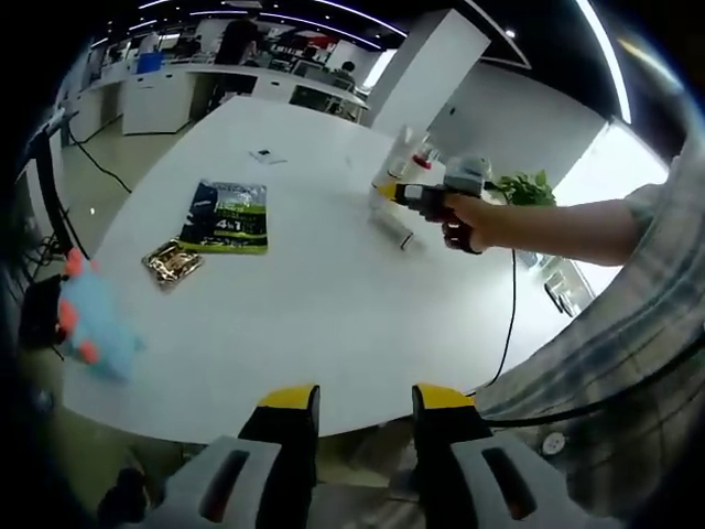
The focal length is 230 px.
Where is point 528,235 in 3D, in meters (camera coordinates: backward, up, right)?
(-0.261, 0.061, 0.230)

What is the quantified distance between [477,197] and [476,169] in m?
0.045

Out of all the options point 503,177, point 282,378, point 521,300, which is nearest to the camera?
point 282,378

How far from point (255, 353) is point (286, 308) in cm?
6.2

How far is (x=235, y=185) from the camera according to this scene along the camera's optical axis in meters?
0.315

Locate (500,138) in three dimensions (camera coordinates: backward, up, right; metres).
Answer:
(-2.164, 1.780, 1.740)

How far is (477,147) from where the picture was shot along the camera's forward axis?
246.7 centimetres

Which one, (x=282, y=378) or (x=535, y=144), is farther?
(x=535, y=144)

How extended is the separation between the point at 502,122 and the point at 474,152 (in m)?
0.626

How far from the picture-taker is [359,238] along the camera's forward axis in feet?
1.214

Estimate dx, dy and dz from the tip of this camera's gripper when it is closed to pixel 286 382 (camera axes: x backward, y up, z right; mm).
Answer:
(-66, -44, -67)

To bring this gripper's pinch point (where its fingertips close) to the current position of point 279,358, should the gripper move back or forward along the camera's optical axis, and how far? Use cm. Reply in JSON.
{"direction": "forward", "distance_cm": 7.6}

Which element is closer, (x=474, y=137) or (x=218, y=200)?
(x=218, y=200)

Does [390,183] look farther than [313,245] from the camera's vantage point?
Yes

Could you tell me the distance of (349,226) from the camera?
38.0 cm

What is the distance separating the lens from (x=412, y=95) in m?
2.032

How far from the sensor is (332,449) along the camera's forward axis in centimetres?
16.6

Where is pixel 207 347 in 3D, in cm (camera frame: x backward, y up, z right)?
(-17.1, -6.2, -14.1)

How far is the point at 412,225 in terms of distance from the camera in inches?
19.19

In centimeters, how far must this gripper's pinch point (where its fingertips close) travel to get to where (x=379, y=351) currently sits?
13.8

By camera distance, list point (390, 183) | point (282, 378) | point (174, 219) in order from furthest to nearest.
point (390, 183) > point (174, 219) > point (282, 378)

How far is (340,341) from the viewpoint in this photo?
0.244m

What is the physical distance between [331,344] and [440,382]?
14.9 cm

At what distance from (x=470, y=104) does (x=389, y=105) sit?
1.409m

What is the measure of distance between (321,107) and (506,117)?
254.4cm

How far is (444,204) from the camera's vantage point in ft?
1.086

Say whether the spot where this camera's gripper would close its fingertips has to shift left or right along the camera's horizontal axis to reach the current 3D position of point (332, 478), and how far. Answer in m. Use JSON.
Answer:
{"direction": "left", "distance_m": 0.024}
